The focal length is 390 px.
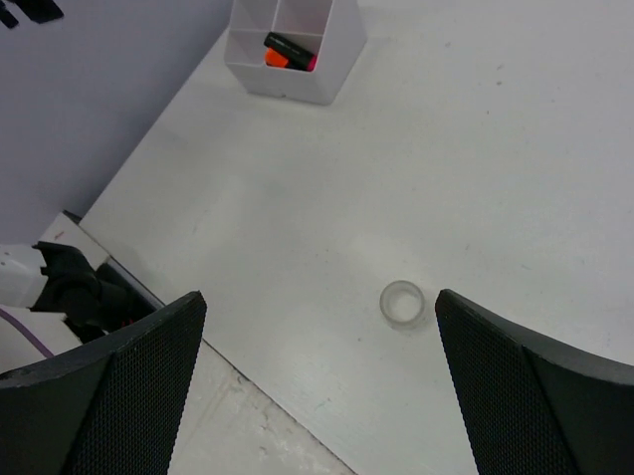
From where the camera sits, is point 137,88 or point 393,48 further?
point 137,88

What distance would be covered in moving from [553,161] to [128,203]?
64.8 cm

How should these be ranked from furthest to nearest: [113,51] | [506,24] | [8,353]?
[113,51] > [8,353] > [506,24]

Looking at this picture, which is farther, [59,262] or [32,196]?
[32,196]

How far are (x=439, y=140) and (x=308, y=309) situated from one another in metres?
0.269

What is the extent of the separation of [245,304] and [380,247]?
19.2 centimetres

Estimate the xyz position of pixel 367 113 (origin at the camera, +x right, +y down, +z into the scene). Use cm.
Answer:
(7.3, -17.8, 56.0)

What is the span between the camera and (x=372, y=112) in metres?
0.557

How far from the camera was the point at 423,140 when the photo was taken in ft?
1.660

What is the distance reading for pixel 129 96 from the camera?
75.5 cm

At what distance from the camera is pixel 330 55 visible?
558 mm

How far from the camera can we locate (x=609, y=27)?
46.6cm

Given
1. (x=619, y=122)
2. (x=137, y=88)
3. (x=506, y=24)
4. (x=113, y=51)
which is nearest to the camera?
(x=619, y=122)

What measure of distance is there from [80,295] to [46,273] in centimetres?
4.7

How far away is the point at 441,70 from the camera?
1.770 feet

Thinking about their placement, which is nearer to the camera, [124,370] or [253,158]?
[124,370]

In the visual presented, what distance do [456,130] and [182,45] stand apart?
592mm

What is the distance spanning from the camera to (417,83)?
547 millimetres

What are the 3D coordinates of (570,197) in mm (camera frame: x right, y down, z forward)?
(270, -42, 408)

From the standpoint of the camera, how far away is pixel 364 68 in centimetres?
59.6

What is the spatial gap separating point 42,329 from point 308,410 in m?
0.495

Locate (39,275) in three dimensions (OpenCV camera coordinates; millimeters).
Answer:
(-318, 43, 449)

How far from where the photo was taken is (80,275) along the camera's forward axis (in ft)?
1.601
